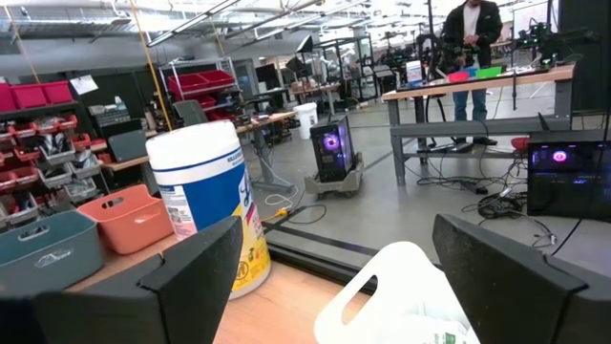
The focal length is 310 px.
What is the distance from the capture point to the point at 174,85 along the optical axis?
121.51 inches

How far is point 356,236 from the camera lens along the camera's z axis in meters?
1.812

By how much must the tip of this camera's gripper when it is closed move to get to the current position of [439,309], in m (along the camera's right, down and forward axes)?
(0.120, 0.114, 0.191)

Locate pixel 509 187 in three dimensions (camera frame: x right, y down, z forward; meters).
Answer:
(1.315, 0.094, 1.986)

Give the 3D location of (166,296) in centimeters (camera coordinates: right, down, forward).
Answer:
(-2.8, 2.5, 6.1)

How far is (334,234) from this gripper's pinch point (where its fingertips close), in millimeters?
1820

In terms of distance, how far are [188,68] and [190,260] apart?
13.117 ft

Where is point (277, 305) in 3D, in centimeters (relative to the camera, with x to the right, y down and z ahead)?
(-3.5, 16.0, 37.4)

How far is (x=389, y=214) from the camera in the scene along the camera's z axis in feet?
6.453

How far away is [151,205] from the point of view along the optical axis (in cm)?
58.0

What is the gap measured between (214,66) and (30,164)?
8.691ft

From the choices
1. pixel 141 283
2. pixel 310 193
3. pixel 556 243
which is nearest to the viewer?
pixel 141 283

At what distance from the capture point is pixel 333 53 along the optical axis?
4407mm

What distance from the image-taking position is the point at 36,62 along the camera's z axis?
3.168 meters

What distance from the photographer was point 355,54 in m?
4.369

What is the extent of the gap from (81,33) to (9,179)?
2.532 m

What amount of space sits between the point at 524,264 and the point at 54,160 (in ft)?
6.625

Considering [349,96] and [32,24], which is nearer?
[32,24]

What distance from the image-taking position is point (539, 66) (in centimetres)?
160.5

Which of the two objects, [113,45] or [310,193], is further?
[113,45]

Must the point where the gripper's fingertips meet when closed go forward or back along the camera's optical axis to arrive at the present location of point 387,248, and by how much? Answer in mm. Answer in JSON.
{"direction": "forward", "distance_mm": 200}

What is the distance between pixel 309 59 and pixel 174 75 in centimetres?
189.9

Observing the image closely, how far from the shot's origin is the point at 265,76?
149.19 inches

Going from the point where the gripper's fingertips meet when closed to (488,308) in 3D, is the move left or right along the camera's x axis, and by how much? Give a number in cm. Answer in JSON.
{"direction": "right", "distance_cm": 3.6}

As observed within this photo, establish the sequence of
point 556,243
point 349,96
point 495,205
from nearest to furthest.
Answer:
point 556,243
point 495,205
point 349,96

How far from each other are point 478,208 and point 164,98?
2.885 m

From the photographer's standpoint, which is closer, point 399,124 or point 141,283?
point 141,283
